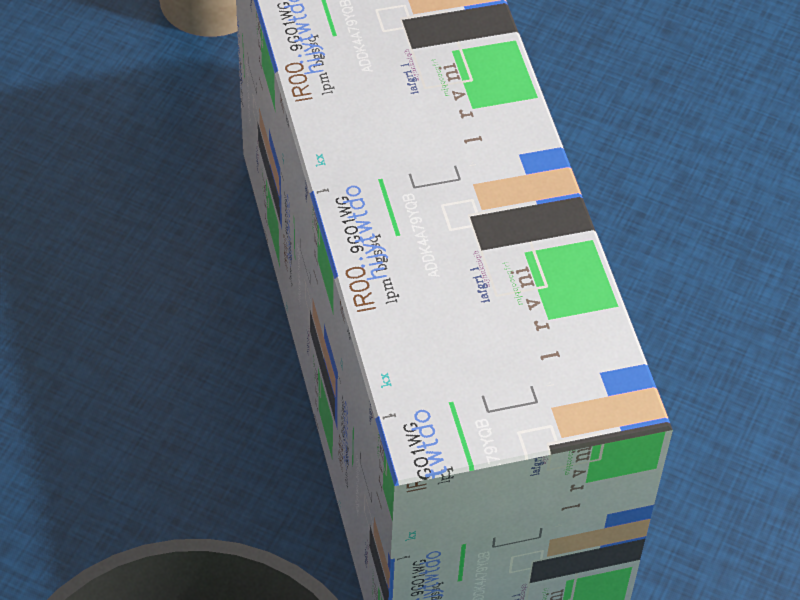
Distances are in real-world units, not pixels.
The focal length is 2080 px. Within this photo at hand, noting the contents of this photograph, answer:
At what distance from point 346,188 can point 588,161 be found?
5.92 inches

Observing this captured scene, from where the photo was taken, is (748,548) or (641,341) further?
(641,341)

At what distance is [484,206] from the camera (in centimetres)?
50.0

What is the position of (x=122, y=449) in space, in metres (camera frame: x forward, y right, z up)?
(0.568, -0.076, -0.041)

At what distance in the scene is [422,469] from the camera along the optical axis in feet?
1.496

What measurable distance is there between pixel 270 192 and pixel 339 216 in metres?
0.087

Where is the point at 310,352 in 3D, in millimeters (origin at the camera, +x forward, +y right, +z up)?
(558, -24, -14)

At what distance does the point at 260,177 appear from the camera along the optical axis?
0.598 meters

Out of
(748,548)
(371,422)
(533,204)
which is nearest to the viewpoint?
(371,422)

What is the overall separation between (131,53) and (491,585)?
0.775 feet

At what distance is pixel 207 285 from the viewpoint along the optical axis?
60.2cm

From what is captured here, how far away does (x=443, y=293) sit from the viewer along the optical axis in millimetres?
484

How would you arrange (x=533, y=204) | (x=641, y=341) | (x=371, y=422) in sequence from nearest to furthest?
1. (x=371, y=422)
2. (x=533, y=204)
3. (x=641, y=341)

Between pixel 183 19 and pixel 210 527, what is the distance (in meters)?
0.182

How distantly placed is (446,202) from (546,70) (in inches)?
6.55

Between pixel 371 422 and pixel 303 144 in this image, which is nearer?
pixel 371 422

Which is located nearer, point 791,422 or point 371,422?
point 371,422

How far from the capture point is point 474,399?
467 mm

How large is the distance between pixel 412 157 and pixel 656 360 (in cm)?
12.0

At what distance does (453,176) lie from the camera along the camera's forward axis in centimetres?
50.5

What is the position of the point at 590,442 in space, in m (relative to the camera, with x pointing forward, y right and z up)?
(0.461, 0.042, -0.032)

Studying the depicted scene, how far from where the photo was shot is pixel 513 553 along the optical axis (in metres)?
0.493

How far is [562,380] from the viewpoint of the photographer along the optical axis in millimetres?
471
